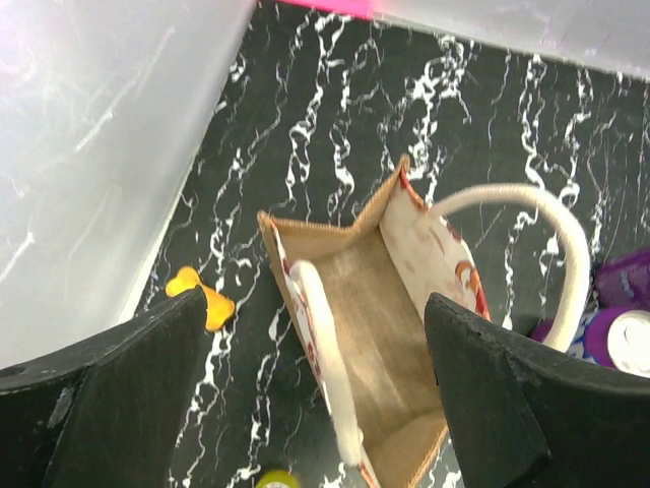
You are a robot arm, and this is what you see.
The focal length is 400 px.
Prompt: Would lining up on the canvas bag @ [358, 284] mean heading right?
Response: Yes.

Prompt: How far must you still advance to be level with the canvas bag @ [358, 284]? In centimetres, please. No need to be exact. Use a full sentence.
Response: Ignoring sideways offset, the canvas bag @ [358, 284] is ahead of the fingertips along the approach axis by 16 centimetres.

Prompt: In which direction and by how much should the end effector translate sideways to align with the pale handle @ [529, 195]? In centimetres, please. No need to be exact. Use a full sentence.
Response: Measured sideways from the fingers, the position of the pale handle @ [529, 195] is 11 centimetres to the right.

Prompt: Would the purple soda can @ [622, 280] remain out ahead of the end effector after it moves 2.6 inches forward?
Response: Yes.

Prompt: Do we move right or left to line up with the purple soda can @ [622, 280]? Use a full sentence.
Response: Compared with the jaws, the purple soda can @ [622, 280] is off to the right.

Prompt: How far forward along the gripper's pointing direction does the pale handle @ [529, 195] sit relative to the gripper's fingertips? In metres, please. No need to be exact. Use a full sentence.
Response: Along where the gripper points, the separation between its tips and the pale handle @ [529, 195] is 0.07 metres.

